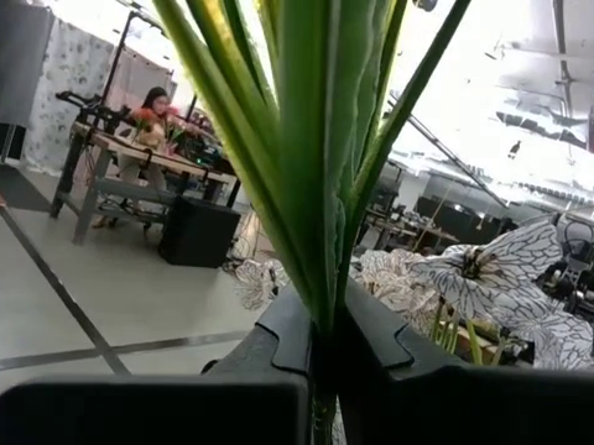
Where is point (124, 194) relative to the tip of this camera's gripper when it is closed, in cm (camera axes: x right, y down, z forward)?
(-158.1, -27.4, 349.0)

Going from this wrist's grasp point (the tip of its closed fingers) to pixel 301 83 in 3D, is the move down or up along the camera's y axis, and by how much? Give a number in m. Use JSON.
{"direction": "up", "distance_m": 0.046}

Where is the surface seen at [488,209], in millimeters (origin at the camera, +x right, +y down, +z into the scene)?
(2414, -164, 5118)

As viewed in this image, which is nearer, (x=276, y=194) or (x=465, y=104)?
(x=276, y=194)

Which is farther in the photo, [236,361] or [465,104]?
[465,104]

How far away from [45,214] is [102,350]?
6.867ft

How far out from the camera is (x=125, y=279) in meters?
3.002

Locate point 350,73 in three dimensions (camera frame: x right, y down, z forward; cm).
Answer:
(1.0, -2.8, 7.6)

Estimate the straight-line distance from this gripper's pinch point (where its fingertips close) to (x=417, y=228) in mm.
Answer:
5658

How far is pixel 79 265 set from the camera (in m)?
2.925

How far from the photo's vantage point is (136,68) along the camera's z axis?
400.4cm

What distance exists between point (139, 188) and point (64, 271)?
1.139 metres

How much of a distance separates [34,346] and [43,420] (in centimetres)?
232.7

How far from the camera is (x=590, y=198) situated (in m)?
4.471

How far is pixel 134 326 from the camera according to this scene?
2.436 m

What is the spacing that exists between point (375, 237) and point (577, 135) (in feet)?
8.704

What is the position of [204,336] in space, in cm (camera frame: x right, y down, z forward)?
(-62.1, 77.0, 266.8)

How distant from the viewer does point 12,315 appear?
205.7cm

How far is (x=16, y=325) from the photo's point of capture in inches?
78.58

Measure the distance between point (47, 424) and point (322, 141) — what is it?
61mm

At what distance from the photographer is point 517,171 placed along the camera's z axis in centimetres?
485.6

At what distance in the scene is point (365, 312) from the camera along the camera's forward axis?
0.080 meters

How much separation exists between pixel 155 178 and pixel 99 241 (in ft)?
2.516

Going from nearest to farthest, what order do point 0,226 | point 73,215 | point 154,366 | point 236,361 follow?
point 236,361 → point 154,366 → point 0,226 → point 73,215

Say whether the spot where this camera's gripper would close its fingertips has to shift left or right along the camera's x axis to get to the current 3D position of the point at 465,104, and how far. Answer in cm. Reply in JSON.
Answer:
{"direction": "right", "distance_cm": 202.3}

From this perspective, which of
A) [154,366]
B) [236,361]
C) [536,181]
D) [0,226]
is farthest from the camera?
[536,181]

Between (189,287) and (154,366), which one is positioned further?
(189,287)
